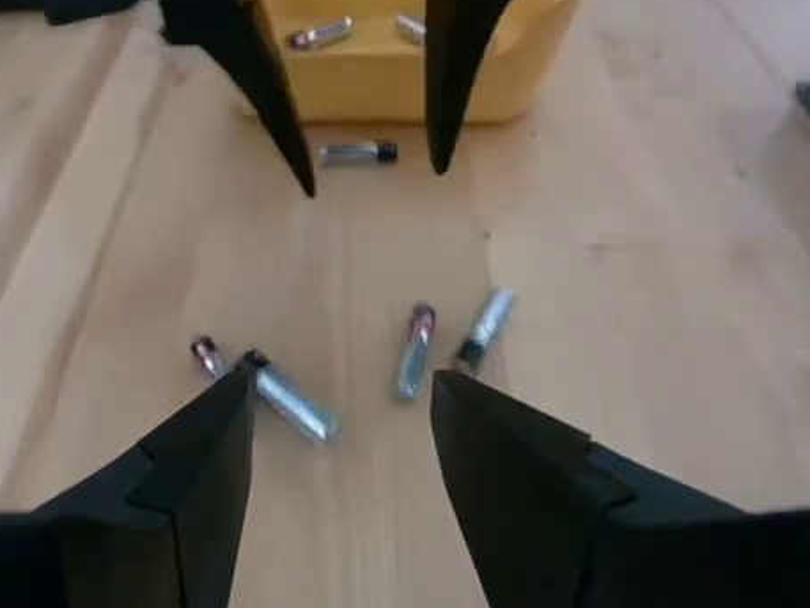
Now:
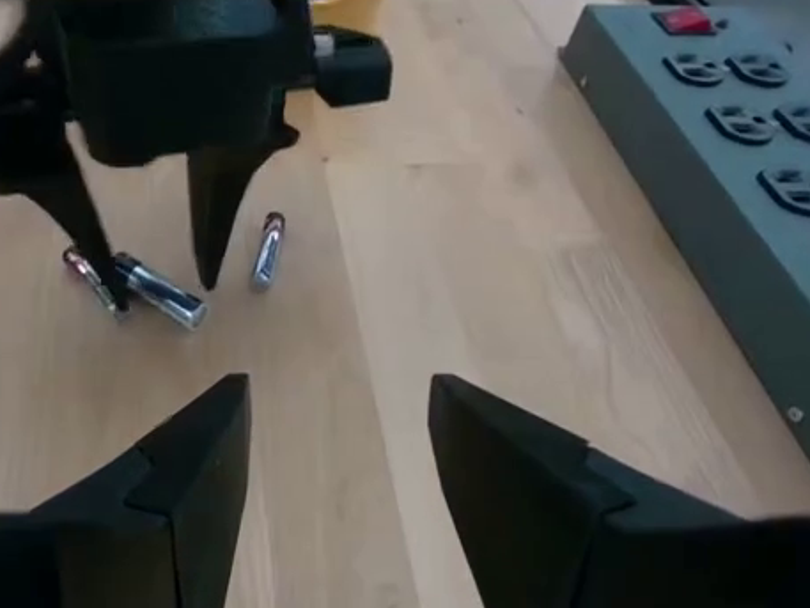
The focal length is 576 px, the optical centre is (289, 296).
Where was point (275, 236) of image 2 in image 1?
[424, 337]
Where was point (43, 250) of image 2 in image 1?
[172, 334]
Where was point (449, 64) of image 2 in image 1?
[642, 111]
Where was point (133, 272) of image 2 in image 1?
[262, 374]
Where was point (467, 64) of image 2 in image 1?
[666, 110]
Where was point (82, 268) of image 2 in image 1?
[209, 363]
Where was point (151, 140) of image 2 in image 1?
moved
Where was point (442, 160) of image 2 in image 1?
[633, 237]
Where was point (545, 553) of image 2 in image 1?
on the gripper
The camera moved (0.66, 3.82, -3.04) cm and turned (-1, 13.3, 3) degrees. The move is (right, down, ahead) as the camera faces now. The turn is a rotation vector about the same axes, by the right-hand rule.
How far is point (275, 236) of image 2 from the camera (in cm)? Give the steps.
In image 1: (424, 337)
Lens distortion: small
Without the rotation = (424, 337) rotated by (1, -13.3, -3) degrees = (290, 322)
Parallax in y = 322 − 236 = 86 px
Pixels from centre = 322 − 296 = 26 px
Depth = (focal length × move down − pixels from centre × move ahead) / parallax = (576 × 3.82 − 26 × (-3.04)) / 86 = (2200.32 − (-79.04)) / 86 = 2279.36 / 86 = 26.5 cm
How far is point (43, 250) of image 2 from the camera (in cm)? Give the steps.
In image 1: (172, 334)
Lens distortion: small
Without the rotation = (172, 334) rotated by (1, -13.3, -3) degrees = (26, 337)
Parallax in y = 337 − 250 = 87 px
Pixels from centre = 337 − 296 = 41 px
Depth = (focal length × move down − pixels from centre × move ahead) / parallax = (576 × 3.82 − 41 × (-3.04)) / 87 = (2200.32 − (-124.64)) / 87 = 2324.96 / 87 = 26.7 cm
